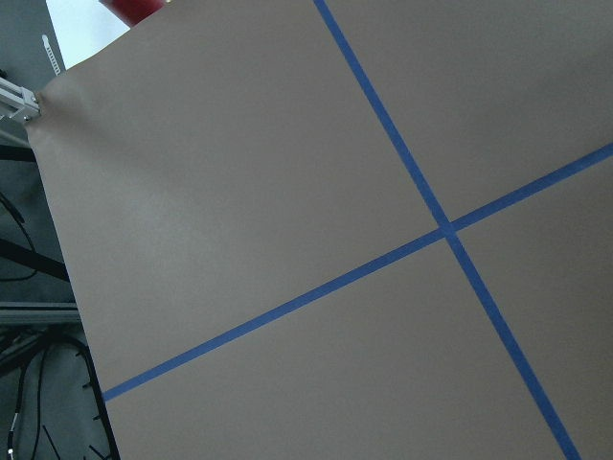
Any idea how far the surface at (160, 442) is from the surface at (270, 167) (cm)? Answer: The surface at (160, 442) and the surface at (270, 167) sit about 30.1 cm from each other.
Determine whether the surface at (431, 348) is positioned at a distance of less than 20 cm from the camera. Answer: nope
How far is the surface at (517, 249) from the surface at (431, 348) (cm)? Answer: The estimated distance from the surface at (431, 348) to the surface at (517, 249) is 11.1 cm.
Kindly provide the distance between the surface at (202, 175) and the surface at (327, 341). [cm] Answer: distance from the surface at (202, 175) to the surface at (327, 341) is roughly 22.1 cm
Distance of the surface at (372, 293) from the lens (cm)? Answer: The depth at the surface at (372, 293) is 40.9 cm.
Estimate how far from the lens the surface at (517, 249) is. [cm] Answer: The distance from the camera to the surface at (517, 249) comes out to 37.7 cm.
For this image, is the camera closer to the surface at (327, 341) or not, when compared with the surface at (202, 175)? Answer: yep
